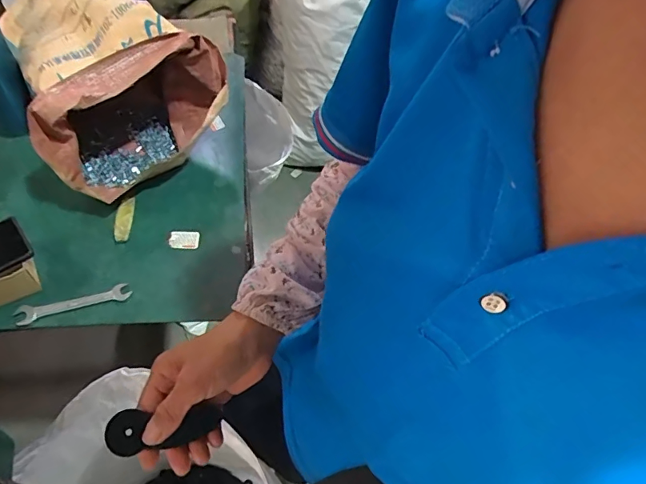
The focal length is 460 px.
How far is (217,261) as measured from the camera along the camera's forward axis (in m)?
0.659

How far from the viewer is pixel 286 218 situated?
2081 millimetres

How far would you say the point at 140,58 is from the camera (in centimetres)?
58.3

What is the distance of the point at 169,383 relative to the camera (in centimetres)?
36.2

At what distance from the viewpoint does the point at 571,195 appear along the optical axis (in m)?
0.165

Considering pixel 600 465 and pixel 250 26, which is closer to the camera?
pixel 600 465

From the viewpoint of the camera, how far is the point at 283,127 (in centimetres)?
100.0

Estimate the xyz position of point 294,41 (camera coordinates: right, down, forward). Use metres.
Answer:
(-0.096, -0.649, 1.501)

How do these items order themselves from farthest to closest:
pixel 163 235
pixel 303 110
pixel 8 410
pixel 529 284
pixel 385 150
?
1. pixel 303 110
2. pixel 8 410
3. pixel 163 235
4. pixel 385 150
5. pixel 529 284

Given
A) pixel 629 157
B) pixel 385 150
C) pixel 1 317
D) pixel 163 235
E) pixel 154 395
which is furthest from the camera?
pixel 163 235

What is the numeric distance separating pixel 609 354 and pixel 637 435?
3.2 centimetres

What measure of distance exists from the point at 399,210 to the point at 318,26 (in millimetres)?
1090

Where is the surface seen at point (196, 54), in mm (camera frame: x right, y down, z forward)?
(-174, -258, 626)

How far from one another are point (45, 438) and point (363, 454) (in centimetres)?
32.5

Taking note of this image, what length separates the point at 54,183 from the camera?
2.176ft

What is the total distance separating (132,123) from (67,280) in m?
0.330

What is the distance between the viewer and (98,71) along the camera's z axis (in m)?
0.553

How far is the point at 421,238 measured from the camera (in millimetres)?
225

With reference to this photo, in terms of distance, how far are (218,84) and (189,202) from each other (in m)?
0.180

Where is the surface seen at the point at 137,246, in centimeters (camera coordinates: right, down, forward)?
(-26.2, 0.7, 63.3)

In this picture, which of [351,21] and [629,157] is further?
[351,21]

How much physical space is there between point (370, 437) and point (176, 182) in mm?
529

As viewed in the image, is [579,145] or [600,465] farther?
[600,465]
